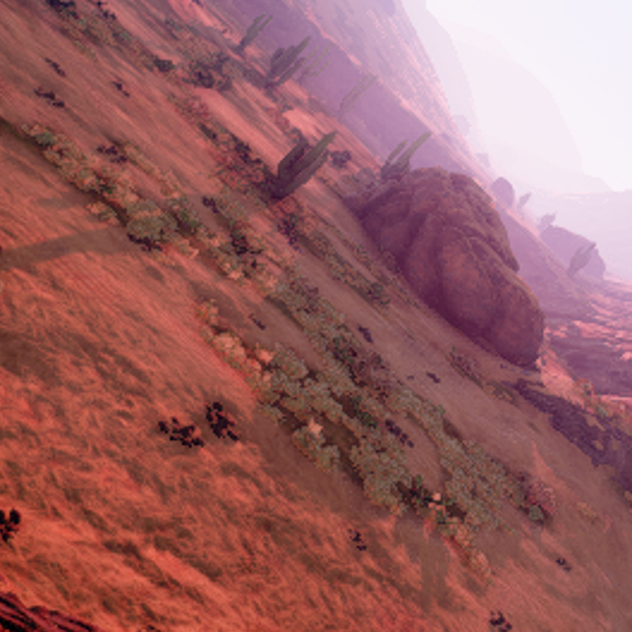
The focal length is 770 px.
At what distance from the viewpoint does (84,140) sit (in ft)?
59.4

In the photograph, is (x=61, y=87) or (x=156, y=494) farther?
(x=61, y=87)

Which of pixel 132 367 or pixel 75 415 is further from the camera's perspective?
pixel 132 367

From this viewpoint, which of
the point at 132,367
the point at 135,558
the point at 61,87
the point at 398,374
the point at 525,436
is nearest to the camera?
the point at 135,558

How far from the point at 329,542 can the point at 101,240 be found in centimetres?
674

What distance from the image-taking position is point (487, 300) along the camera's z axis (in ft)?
103

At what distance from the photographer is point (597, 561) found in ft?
68.5

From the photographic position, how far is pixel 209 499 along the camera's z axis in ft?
35.8

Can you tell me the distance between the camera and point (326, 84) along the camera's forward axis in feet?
238

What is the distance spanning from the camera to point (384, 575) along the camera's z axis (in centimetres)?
1252

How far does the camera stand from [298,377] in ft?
53.3

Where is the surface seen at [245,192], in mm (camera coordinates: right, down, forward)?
(-1885, -3765, 24257)

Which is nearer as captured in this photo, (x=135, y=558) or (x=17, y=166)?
(x=135, y=558)

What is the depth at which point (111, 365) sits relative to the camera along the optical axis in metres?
11.9

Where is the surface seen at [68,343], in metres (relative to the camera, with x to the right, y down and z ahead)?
(-3.21, 0.36, 11.50)

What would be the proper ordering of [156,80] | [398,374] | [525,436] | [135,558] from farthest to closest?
[156,80] → [525,436] → [398,374] → [135,558]

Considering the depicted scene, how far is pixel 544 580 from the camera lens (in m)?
17.4

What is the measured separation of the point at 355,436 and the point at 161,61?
60.0 feet

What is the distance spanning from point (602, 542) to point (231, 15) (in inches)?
2108

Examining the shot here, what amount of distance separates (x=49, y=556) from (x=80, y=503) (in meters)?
1.19

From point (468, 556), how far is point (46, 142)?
11.6 meters

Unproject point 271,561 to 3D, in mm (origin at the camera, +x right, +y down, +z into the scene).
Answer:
(-482, 3302, 10776)

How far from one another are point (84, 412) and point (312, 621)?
3.94 meters
